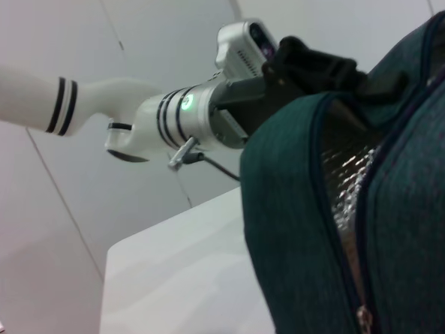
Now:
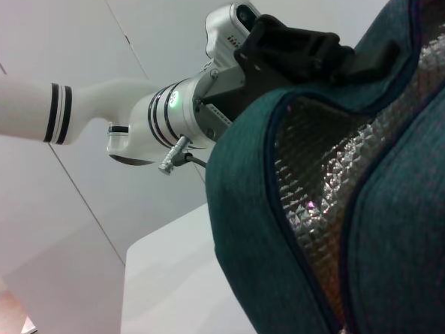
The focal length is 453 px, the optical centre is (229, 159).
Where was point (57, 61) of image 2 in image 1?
[50, 60]
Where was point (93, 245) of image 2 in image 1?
[69, 246]
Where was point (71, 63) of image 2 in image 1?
[64, 62]
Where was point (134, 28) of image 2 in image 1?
[130, 33]
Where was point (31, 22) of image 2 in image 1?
[28, 19]
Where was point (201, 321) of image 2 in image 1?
[187, 315]
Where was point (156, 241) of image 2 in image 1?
[142, 241]
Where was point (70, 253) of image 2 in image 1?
[45, 252]
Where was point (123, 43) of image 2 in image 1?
[118, 48]
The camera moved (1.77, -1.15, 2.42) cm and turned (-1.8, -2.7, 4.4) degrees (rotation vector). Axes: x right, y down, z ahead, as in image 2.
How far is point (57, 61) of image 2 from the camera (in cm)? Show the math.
Match in image 1: (50, 60)
Lens distortion: small
Corrected for the turn = (50, 60) rotated by (1.8, 2.7, -4.4) degrees = (66, 60)
Shift in x = 66 - 57 = 9 px, too small to triangulate
Estimated depth ≈ 137.4 cm
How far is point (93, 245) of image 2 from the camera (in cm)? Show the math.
Match in image 1: (69, 246)
Lens distortion: small
Corrected for the turn = (69, 246) rotated by (1.8, 2.7, -4.4) degrees = (100, 241)
Shift in x = 100 - 93 = 7 px, too small to triangulate
Estimated depth ≈ 149.6 cm
